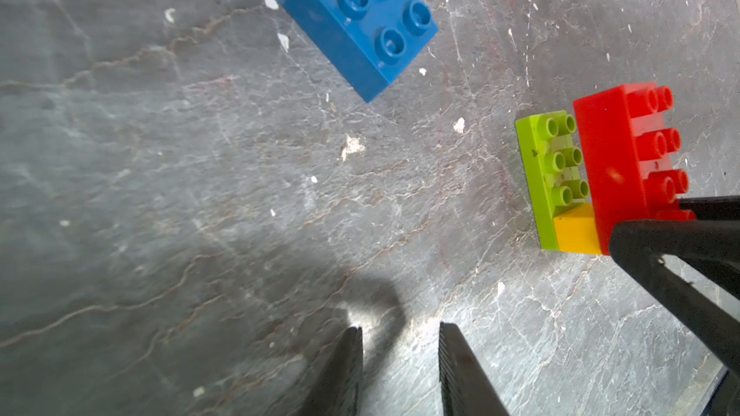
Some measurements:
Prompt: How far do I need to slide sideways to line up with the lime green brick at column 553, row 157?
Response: It's 73 millimeters to the right.

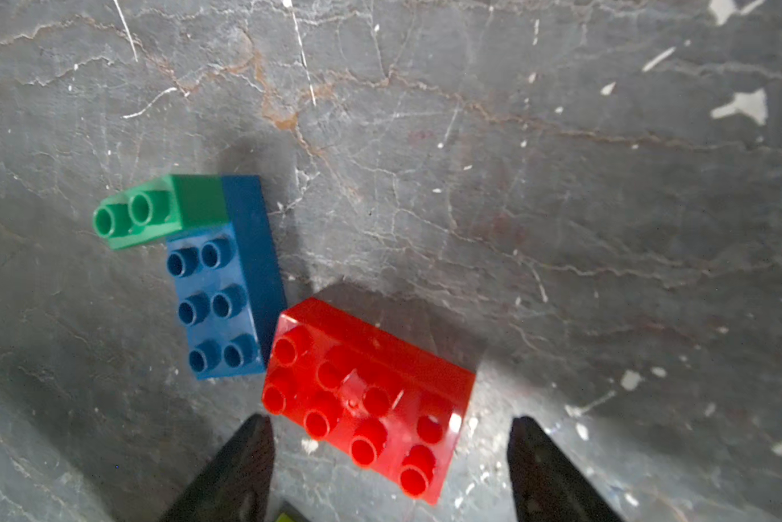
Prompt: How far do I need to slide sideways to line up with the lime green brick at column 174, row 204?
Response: It's 65 millimeters to the left.

